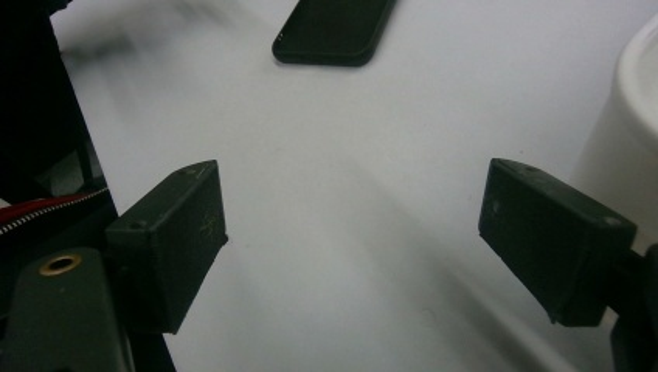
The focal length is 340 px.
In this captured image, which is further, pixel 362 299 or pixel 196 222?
pixel 362 299

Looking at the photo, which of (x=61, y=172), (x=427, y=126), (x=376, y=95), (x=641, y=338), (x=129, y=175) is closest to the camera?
(x=641, y=338)

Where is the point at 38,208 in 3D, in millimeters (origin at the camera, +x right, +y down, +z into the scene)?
(-200, 16, 230)

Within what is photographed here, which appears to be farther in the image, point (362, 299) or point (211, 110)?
point (211, 110)

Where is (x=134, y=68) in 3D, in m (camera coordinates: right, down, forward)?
(-0.176, -0.106, 0.304)

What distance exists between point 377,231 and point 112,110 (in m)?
0.25

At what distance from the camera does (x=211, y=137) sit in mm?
226

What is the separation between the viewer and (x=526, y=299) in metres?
0.13

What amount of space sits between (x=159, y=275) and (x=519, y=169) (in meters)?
0.09

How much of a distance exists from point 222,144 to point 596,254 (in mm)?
199

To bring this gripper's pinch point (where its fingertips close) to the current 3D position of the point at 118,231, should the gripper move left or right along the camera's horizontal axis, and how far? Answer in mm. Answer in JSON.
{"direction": "left", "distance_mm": 50}

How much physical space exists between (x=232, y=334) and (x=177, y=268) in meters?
0.09

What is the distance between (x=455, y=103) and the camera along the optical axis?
7.22 inches

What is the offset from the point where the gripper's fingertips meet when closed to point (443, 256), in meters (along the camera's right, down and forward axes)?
(0.040, 0.024, 0.031)

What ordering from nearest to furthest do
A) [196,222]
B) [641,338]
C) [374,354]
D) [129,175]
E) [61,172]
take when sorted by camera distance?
[641,338] → [196,222] → [374,354] → [129,175] → [61,172]

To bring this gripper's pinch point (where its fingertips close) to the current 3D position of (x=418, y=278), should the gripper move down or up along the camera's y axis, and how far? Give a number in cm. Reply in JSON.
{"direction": "down", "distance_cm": 3.2}

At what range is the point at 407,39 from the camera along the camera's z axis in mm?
221

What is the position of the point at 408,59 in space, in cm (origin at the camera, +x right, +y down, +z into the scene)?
(5.0, -7.9, 21.1)

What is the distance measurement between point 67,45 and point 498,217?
473 millimetres

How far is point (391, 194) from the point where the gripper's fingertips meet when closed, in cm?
5.8

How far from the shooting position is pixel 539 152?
0.15 meters

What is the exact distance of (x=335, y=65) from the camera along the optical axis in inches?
8.93

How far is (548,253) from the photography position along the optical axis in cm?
7.4

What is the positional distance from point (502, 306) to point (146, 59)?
0.33 meters

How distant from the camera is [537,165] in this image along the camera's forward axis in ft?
0.50

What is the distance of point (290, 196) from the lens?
182mm

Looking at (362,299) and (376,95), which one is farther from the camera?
(376,95)
